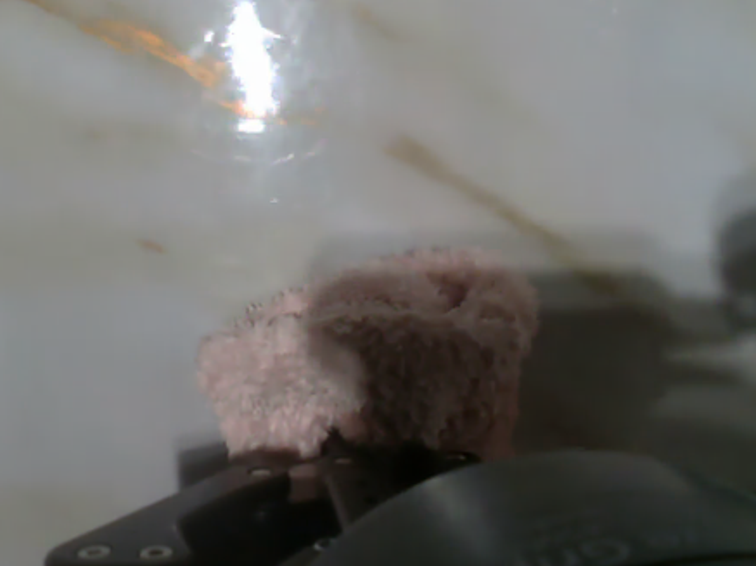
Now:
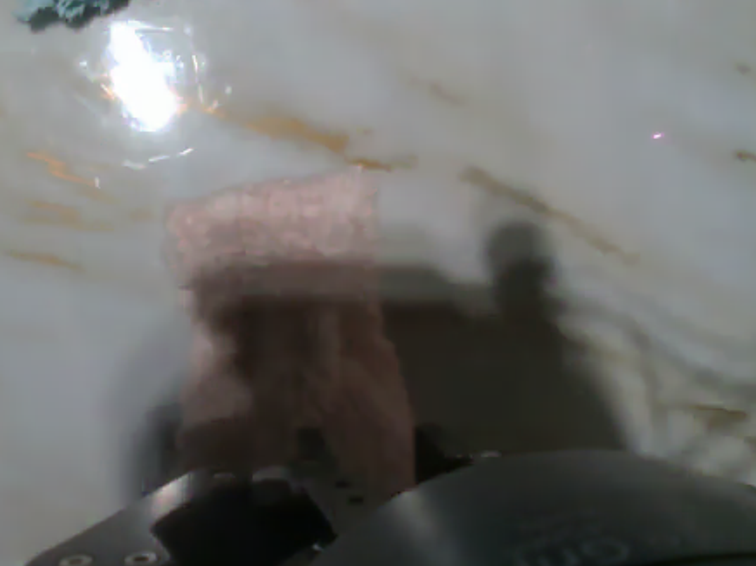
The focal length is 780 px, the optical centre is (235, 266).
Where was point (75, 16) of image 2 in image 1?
out of view
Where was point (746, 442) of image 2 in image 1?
out of view
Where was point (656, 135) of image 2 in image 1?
out of view
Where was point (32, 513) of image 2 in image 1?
out of view
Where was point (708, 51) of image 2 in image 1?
out of view
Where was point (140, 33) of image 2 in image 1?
out of view
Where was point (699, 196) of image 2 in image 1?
out of view
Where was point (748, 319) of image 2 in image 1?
out of view
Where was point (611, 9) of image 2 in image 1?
out of view
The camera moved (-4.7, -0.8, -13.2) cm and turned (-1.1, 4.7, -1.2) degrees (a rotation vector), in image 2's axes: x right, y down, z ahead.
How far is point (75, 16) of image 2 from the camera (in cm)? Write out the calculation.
Same point in image 1: out of view, so can't triangulate
Depth by eye ≈ 33.4 cm
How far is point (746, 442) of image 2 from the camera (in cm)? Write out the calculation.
Same point in image 1: out of view, so can't triangulate
Depth by eye ≈ 36.4 cm
